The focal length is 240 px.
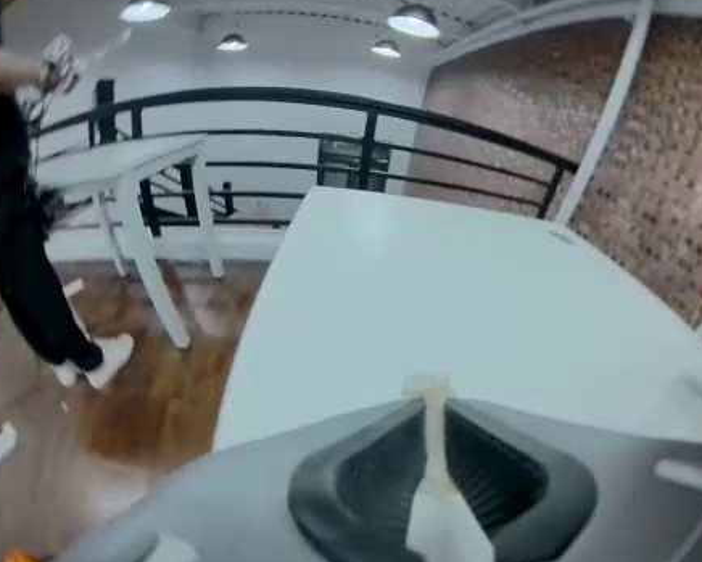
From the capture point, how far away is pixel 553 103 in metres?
1.369

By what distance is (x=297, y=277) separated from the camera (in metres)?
0.214

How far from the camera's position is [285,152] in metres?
4.368

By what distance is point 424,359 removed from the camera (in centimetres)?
15.1

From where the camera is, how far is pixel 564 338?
165mm

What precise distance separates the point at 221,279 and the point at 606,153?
2.628 meters

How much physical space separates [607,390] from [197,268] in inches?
70.73

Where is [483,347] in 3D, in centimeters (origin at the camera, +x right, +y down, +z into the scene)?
(9.8, 5.2, 16.1)

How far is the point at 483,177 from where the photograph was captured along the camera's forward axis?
2.554m

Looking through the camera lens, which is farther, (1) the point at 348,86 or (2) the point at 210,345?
(1) the point at 348,86

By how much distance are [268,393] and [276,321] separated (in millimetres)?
55

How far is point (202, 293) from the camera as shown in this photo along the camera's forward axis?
1.304 metres

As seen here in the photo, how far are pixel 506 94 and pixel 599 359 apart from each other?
3.277 meters

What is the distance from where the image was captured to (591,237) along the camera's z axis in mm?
1156

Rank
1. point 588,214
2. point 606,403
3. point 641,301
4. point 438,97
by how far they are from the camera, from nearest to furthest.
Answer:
point 606,403, point 641,301, point 588,214, point 438,97

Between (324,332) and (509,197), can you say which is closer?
(324,332)

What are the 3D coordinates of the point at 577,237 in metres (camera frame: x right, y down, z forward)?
(0.500, -0.104, 0.389)

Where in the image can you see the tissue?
[427, 393]
